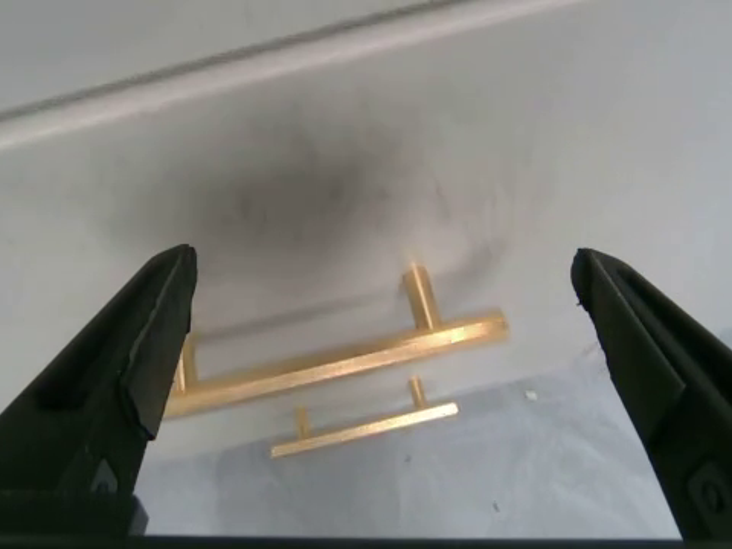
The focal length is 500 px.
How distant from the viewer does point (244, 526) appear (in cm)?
59.6

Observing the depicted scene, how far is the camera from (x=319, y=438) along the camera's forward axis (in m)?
0.425

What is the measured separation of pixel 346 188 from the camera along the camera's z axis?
0.556 feet

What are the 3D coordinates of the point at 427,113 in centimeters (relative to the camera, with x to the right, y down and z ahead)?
(1.8, -4.8, 14.8)

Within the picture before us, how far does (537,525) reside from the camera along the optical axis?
57.7cm

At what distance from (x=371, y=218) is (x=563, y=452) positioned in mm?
530

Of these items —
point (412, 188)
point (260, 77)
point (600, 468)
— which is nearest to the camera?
point (260, 77)

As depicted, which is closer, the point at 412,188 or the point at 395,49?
the point at 395,49

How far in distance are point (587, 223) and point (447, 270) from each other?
0.221ft

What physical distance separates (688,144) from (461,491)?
0.509 m

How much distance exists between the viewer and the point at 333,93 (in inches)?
5.28

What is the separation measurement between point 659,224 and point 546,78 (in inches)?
5.59

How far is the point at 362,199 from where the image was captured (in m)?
0.176

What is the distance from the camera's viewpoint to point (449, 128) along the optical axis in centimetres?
15.6

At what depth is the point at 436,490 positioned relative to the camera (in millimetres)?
604

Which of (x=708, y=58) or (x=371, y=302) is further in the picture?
(x=371, y=302)

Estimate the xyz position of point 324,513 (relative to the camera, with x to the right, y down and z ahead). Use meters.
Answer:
(-0.052, 0.293, 0.611)

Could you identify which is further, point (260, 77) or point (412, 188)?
point (412, 188)

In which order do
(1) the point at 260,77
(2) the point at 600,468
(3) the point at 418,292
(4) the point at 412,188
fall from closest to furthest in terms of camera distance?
(1) the point at 260,77 < (4) the point at 412,188 < (3) the point at 418,292 < (2) the point at 600,468

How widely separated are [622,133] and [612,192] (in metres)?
0.039

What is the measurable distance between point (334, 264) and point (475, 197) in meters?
0.063

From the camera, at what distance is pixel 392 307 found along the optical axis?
10.11 inches

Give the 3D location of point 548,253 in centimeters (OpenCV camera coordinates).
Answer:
(9.0, -1.0, 24.9)
